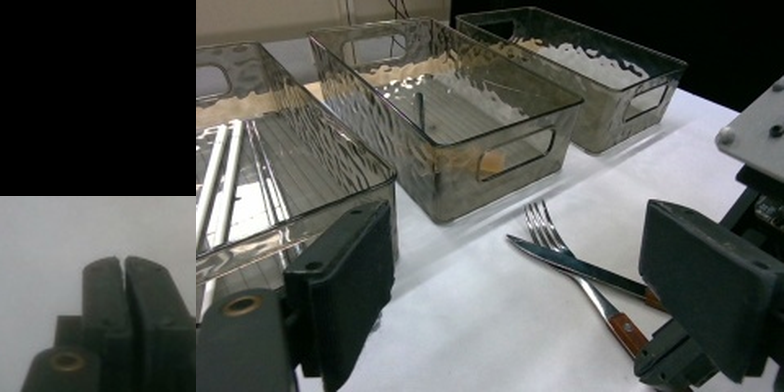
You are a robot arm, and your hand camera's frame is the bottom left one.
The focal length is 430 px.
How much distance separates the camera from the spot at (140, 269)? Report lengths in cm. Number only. 9.3
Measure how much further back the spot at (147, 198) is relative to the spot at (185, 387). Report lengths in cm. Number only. 7.8
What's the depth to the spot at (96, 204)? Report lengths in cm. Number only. 15.1
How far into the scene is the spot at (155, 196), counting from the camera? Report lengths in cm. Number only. 14.9
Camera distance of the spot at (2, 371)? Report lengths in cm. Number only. 13.6
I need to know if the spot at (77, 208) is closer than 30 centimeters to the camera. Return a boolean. True
